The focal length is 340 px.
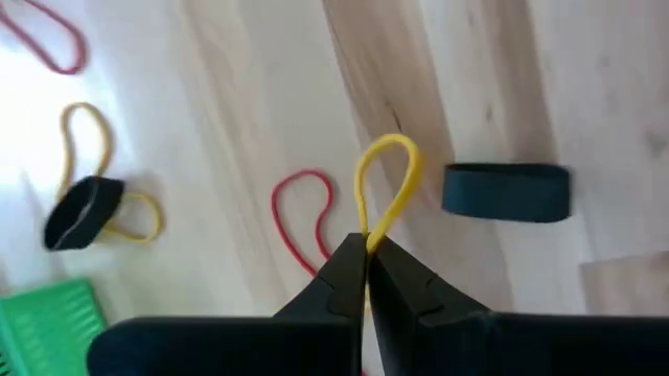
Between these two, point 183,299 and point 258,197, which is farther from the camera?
point 183,299

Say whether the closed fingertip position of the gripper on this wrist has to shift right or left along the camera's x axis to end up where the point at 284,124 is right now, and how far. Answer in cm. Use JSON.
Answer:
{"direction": "left", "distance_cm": 3.8}

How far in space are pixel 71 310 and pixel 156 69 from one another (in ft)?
0.520

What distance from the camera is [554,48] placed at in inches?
5.93

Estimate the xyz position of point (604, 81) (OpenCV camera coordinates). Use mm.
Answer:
(119, -48, 148)

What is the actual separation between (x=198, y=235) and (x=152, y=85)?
94mm

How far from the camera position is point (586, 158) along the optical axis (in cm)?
15.5

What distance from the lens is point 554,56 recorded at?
0.496ft

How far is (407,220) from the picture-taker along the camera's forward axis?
17.9cm

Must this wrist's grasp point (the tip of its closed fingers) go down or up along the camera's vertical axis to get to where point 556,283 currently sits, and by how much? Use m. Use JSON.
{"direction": "down", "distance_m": 0.027}

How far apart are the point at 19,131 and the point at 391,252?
27.6 cm

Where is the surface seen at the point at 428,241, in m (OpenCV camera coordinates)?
(0.048, 0.027, 0.179)

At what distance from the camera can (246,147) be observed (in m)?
0.193

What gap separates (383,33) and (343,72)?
0.087 ft

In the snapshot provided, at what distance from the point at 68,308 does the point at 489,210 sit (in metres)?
0.250

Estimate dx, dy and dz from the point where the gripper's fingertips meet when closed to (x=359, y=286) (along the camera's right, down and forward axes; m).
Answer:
(-0.006, 0.000, -0.040)

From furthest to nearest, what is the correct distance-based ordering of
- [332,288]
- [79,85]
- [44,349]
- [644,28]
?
[79,85] > [44,349] > [644,28] > [332,288]

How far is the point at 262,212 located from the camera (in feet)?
0.649

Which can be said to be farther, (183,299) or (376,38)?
(183,299)

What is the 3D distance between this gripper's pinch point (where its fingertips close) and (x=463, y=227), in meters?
0.084

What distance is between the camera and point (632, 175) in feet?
0.500

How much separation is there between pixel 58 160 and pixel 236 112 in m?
0.138

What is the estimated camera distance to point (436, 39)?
161 millimetres

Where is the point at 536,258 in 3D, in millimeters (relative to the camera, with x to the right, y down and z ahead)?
(100, 34, 168)

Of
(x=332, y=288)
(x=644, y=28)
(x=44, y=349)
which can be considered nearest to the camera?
(x=332, y=288)

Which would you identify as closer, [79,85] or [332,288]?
[332,288]

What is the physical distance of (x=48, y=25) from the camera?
20.9 centimetres
